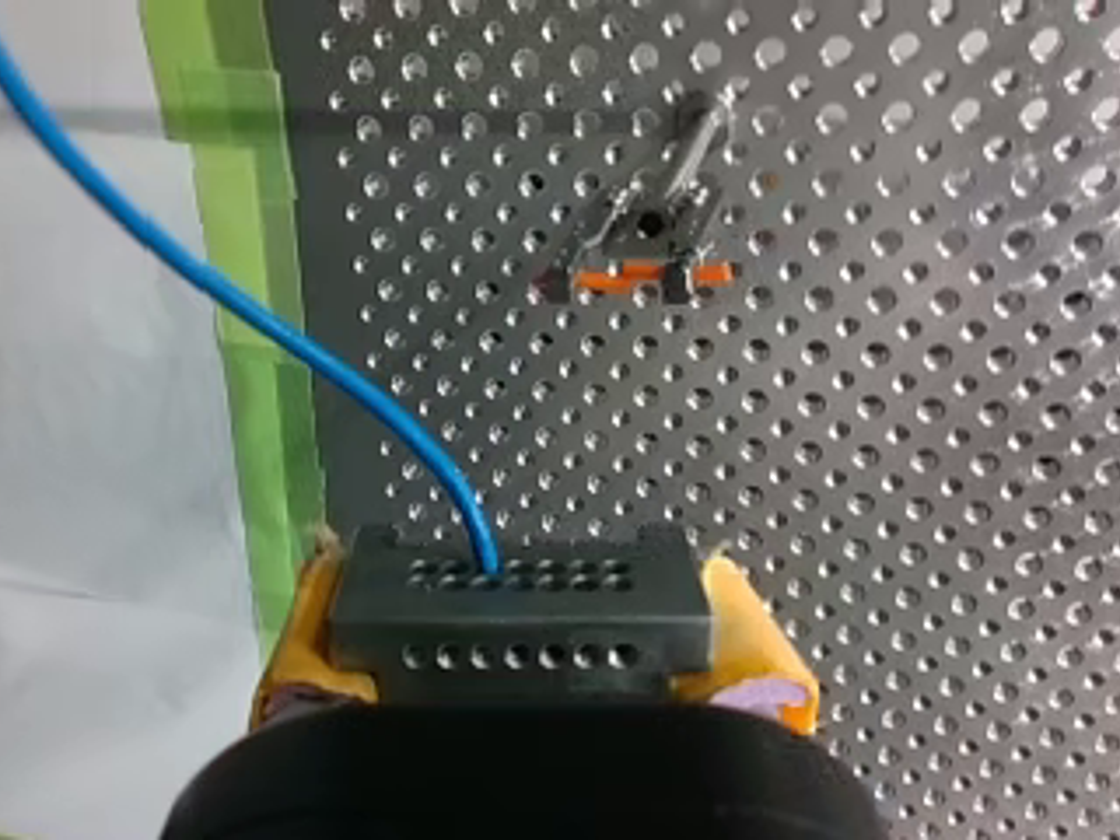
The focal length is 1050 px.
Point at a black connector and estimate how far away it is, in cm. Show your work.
Position in the image: (526, 631)
Opposite edges: (330, 614), (708, 614)
Apparent size = 708 − 330 = 378 px
Real size ≈ 4.0 cm
Distance from the camera = focal length × real size ÷ apparent size = 1050 × 4.0 ÷ 378 = 11.1 cm
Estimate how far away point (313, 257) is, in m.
0.412
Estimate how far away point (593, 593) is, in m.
0.114
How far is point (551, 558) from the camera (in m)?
0.120
